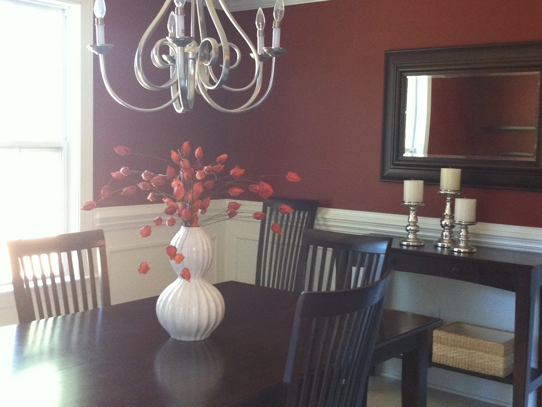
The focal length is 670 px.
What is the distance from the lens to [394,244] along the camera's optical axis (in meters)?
3.76

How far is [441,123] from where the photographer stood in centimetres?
381

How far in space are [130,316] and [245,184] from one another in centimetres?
225

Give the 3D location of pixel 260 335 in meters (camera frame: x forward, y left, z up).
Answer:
(2.28, 0.04, -0.45)

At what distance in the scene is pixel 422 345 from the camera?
247 cm

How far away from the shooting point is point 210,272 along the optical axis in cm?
477

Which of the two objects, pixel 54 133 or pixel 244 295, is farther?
pixel 54 133

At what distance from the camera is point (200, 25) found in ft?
7.16

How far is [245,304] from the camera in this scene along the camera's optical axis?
2.70 m

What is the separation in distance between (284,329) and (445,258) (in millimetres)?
1328

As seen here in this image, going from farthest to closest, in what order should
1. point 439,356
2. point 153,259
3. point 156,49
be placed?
point 153,259, point 439,356, point 156,49

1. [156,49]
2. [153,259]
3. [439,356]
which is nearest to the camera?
[156,49]

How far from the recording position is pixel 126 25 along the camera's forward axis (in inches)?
158

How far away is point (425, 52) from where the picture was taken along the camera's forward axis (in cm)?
381

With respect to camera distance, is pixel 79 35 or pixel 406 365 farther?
pixel 79 35

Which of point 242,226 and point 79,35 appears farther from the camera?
point 242,226

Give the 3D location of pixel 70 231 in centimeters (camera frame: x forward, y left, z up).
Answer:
(389, 117, -16)

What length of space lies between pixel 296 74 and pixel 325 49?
27 centimetres

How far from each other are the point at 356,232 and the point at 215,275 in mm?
1178

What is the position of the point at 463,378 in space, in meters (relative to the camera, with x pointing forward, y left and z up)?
(3.83, -1.10, -1.00)

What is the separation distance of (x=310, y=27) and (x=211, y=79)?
1.90 m

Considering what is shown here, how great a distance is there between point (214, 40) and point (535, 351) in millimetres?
2565

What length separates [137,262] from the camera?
4.22 meters
